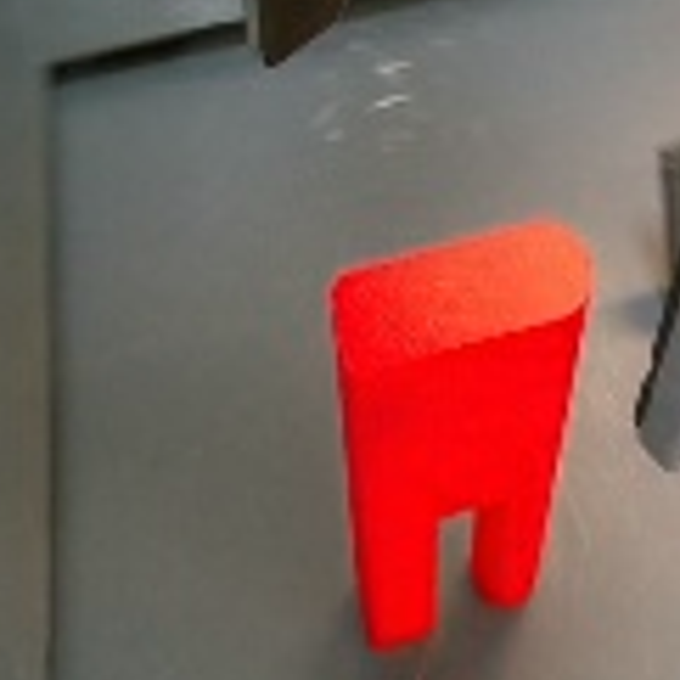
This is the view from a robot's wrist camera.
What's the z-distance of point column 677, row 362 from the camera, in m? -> It's 0.121 meters away.
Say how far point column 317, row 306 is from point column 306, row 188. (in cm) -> Approximately 4.3 centimeters.
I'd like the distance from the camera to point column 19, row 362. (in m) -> 0.283 meters or so.
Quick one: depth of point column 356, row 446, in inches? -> 7.3 inches.
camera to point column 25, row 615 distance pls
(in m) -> Somewhere near 0.246 meters.
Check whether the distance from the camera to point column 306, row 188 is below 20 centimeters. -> No.
